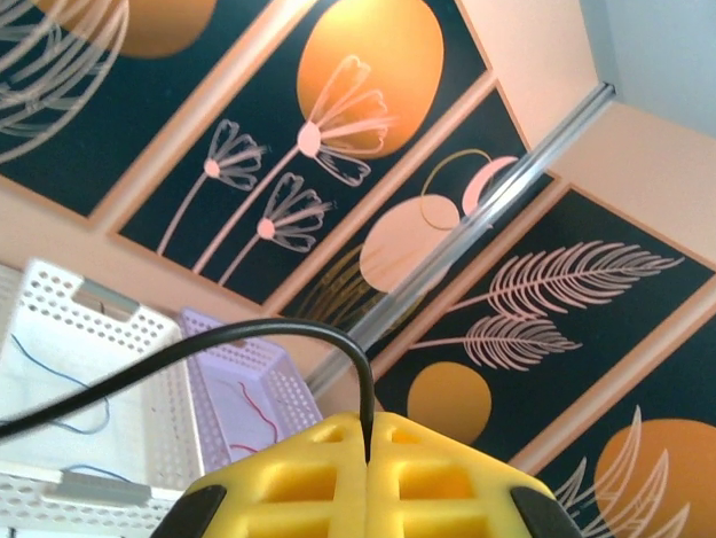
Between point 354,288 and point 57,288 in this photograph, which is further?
point 354,288

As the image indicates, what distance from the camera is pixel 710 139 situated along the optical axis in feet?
2.69

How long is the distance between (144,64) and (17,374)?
39.2 cm

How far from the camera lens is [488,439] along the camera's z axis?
0.83m

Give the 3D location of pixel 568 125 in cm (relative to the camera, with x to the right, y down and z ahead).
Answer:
(44.9, -30.5, 96.1)

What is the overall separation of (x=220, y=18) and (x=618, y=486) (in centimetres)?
87.9

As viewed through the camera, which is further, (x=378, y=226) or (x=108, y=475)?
(x=378, y=226)

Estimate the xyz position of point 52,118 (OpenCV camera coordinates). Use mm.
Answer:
(-373, -183, 548)

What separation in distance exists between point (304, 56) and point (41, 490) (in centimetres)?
58.8

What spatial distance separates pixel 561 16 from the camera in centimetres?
81.5

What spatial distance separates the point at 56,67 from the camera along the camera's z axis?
52.2 centimetres

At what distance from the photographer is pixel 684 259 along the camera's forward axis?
76.7 centimetres

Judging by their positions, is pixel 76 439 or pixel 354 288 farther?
pixel 354 288

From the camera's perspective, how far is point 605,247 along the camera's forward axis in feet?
2.79

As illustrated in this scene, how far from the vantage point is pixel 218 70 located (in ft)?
1.99

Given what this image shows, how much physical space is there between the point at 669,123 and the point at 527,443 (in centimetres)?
67.1

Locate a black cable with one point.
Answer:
(262, 328)

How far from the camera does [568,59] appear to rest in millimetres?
883
